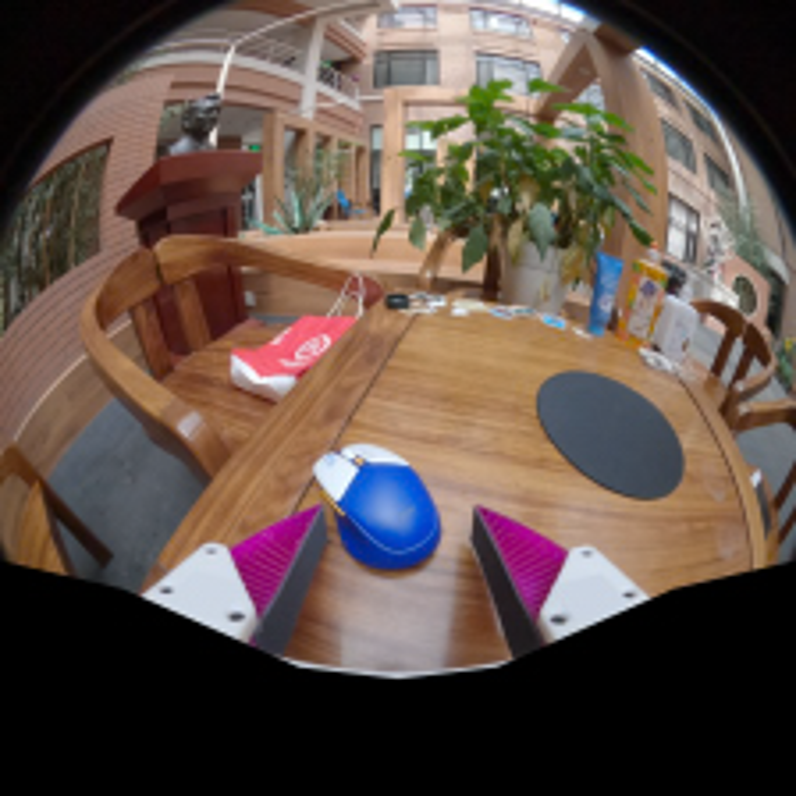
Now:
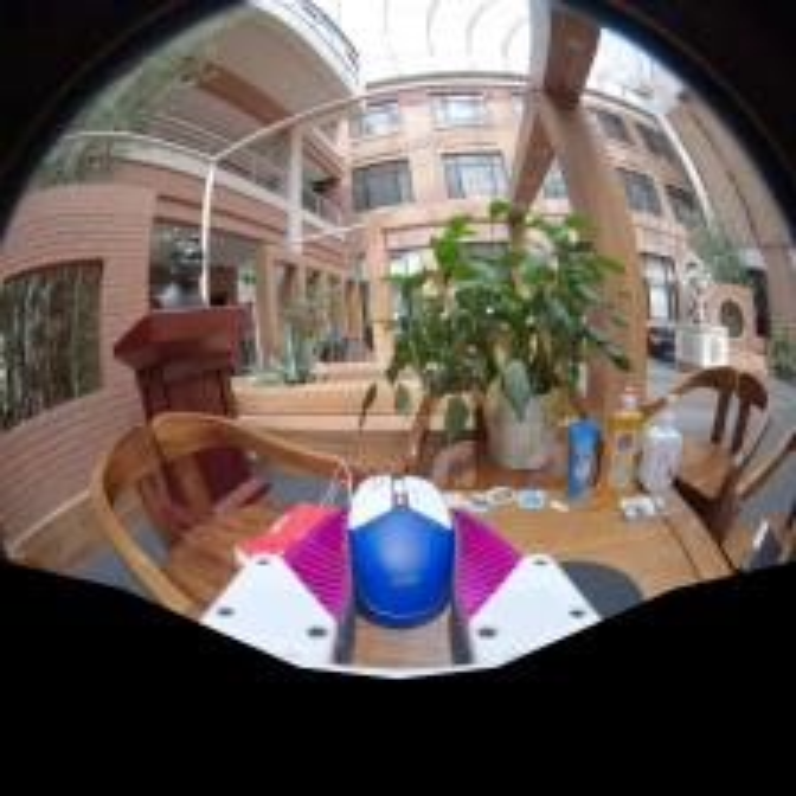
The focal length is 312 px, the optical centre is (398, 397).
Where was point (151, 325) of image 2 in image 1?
[159, 170]
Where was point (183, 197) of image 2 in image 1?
[196, 80]
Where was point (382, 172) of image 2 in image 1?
[408, 57]
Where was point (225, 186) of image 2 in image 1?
[240, 66]
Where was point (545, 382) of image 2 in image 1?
[566, 237]
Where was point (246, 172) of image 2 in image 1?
[263, 54]
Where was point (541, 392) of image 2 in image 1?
[561, 246]
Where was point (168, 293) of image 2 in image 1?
[179, 144]
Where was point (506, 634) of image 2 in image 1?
on the gripper
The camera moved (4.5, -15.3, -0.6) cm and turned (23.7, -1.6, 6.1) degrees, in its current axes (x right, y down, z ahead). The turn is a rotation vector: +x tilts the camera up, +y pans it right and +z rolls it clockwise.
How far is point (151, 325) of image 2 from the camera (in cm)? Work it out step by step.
In image 1: (159, 170)
Lens distortion: too large to triangulate
Estimated depth ≈ 90.7 cm
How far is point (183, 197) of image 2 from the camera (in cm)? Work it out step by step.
In image 1: (196, 80)
Lens distortion: too large to triangulate
Estimated depth ≈ 312.9 cm
